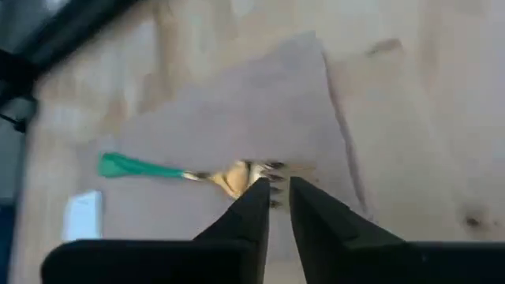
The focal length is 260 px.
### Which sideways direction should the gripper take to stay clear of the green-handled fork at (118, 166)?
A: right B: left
A: right

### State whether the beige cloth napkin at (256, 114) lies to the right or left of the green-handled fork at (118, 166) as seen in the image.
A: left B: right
B: right

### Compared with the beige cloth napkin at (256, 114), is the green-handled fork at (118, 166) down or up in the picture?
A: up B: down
B: down

